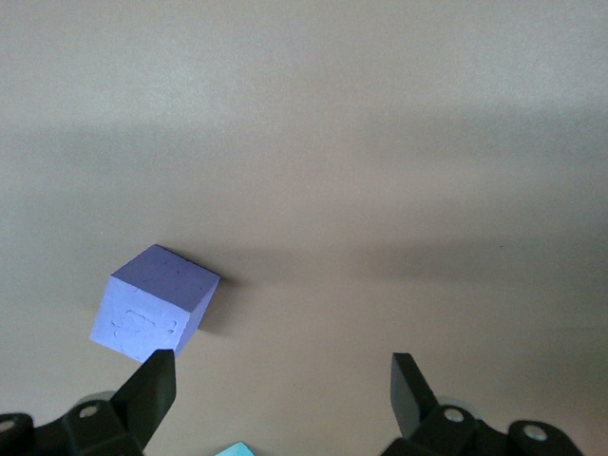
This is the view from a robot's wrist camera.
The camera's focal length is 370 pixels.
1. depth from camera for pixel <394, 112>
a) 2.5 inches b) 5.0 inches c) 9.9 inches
c
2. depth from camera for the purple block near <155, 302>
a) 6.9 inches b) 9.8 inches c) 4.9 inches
b
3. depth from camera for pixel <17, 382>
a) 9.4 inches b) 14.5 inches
b
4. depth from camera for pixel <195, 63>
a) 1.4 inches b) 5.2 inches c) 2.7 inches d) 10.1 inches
d
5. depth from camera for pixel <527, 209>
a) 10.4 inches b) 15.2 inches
a
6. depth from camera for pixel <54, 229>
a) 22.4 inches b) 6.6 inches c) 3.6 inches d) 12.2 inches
d
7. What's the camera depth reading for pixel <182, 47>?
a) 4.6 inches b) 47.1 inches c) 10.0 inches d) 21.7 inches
c
